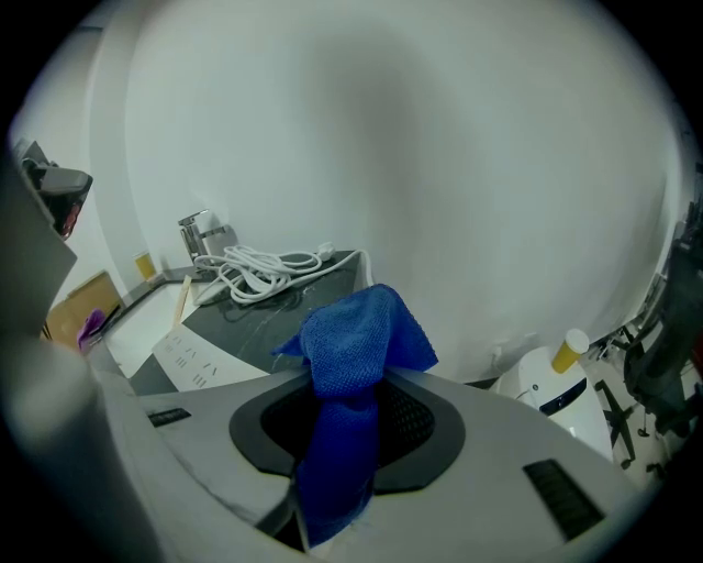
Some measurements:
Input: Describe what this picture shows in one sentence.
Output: A gripper holds a blue cloth in front of a dark counter with a coiled white cable and a faucet, with a white wall behind.
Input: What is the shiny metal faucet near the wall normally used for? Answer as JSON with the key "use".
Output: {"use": "turning the flow of water on and off"}
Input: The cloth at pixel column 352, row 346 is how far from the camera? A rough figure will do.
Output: Roughly 8 cm
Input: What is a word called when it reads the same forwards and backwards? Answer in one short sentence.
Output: It is called a palindrome.
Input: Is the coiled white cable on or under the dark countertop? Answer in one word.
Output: On
